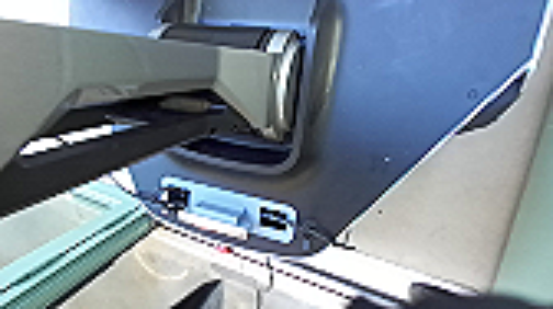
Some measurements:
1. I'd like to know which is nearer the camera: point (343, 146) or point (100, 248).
point (343, 146)
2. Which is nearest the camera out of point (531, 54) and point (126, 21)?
point (531, 54)
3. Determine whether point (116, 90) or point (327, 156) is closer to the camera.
point (116, 90)
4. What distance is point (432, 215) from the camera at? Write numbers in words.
sixty-six centimetres
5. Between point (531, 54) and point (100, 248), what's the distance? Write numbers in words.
one hundred one centimetres
